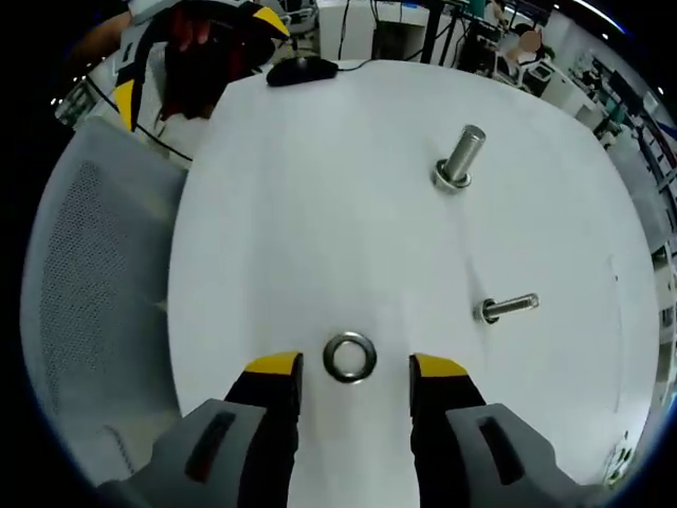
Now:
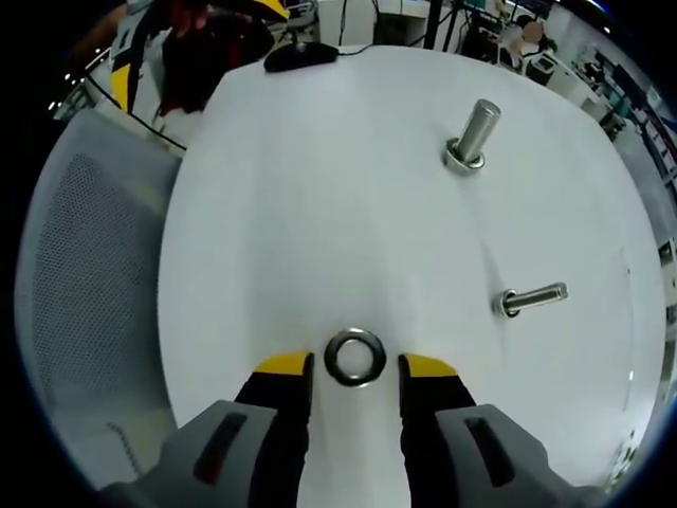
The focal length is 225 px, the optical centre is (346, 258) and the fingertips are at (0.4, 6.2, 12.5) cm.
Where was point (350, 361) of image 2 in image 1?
[346, 361]
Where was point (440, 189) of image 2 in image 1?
[428, 207]
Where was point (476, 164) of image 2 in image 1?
[463, 183]
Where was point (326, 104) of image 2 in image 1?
[325, 122]
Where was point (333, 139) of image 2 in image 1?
[332, 158]
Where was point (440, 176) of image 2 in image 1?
[429, 194]
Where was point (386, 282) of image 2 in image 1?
[377, 291]
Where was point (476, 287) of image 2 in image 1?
[459, 296]
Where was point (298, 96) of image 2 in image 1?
[299, 112]
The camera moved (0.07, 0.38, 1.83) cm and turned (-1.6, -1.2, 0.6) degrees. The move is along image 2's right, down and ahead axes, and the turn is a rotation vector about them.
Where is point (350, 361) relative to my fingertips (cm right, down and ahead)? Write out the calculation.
Match in image 1: (346, 361)
Lens distortion: small
Corrected for the turn = (346, 361) rotated by (1.6, 1.2, -0.6) degrees = (352, 353)
Disparity in y = 353 - 361 = -8 px, too small to triangulate
Estimated depth ≈ 12.0 cm
Right of the camera ≈ 0.3 cm
Down from the camera ≈ 5.9 cm
From the fingertips = (right, down, depth) - fingertips = (0.3, 5.9, 12.0) - (0.4, 6.2, 12.5) = (-0.1, -0.3, -0.5) cm
Would closing now pinch that exact spot? yes
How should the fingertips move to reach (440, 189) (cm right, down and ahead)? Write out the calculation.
Match in image 1: (428, 207)
Lens distortion: too large to triangulate
Estimated depth ≈ 15.5 cm
Right of the camera ≈ 7.2 cm
Down from the camera ≈ -5.2 cm
From the fingertips = (right, down, depth) - fingertips = (7.2, -5.2, 15.5) - (0.4, 6.2, 12.5) = (6.8, -11.4, 3.0) cm
Would closing now pinch that exact spot? no
